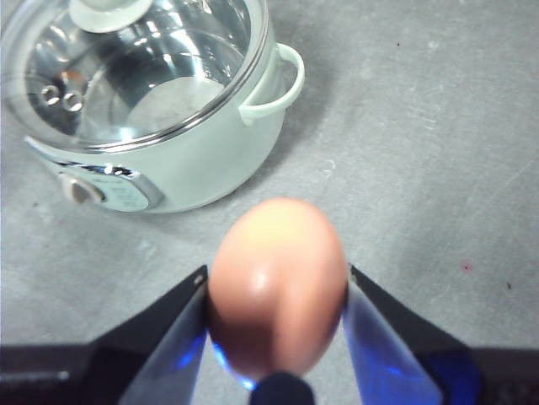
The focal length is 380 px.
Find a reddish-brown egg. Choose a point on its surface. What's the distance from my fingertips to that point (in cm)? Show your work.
Where the fingertips would meet: at (275, 274), depth ≈ 13.4 cm
Reddish-brown egg: at (278, 288), depth ≈ 9.8 cm
Forward = object depth - fingertip depth = 9.8 - 13.4 = -3.6 cm
Right of the fingertips ≈ 0.1 cm
Down from the fingertips ≈ -0.3 cm
Distance = sqrt(forward^2 + right^2 + down^2) = sqrt((-3.6)^2 + 0.1^2 + (-0.3)^2) = 3.6 cm
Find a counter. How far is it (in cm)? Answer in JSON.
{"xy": [438, 169], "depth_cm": 39.0}
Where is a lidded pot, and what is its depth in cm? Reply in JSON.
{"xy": [152, 101], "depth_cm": 43.1}
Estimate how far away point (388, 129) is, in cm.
41.6
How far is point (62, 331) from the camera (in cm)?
36.6
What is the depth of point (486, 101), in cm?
41.5
